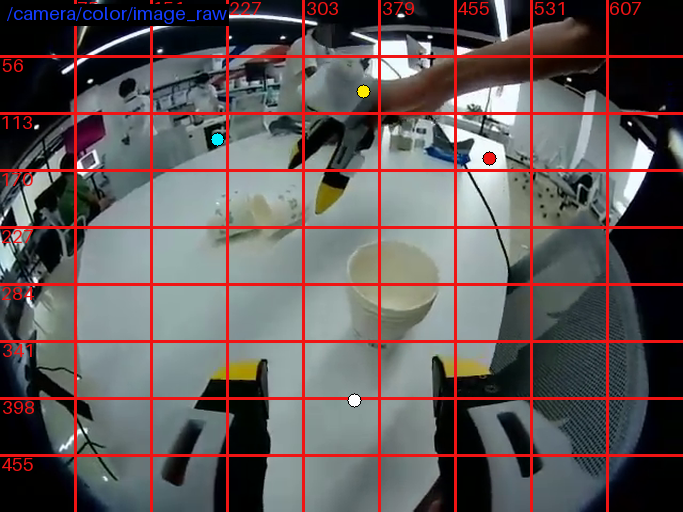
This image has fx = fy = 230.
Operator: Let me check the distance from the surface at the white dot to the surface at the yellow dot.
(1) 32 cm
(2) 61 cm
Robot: 1
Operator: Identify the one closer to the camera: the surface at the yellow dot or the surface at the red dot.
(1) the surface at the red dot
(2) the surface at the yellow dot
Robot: 2
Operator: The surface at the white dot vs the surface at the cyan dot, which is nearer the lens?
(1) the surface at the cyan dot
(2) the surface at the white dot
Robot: 2
